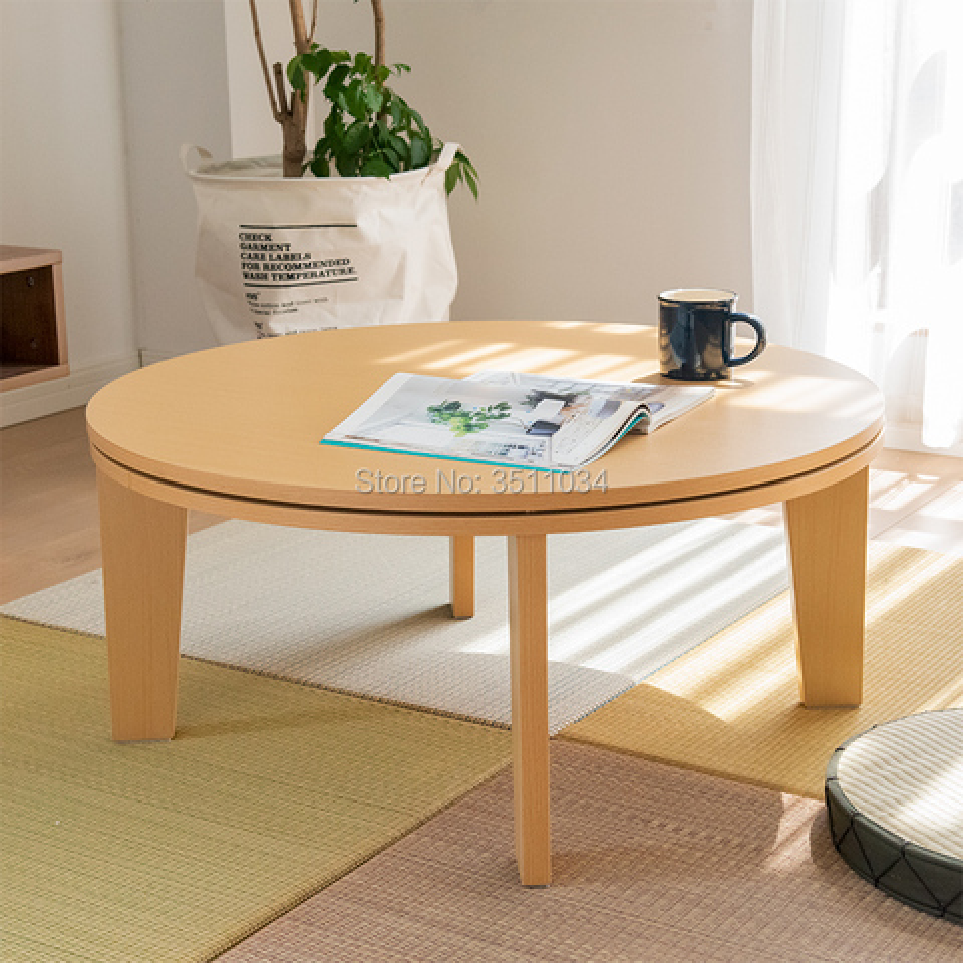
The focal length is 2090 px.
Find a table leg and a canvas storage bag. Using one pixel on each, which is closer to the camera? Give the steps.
Table leg: pixel (528, 705), depth ≈ 194.9 cm
Canvas storage bag: pixel (319, 247), depth ≈ 315.2 cm
Comparison: 194.9 < 315.2
Closer to the camera: table leg
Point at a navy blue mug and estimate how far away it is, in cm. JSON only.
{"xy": [703, 334], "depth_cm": 219.2}
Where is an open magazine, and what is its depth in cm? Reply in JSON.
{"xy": [510, 416], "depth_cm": 204.6}
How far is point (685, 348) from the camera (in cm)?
220.2
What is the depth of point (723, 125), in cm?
354.2
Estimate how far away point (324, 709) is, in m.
2.37
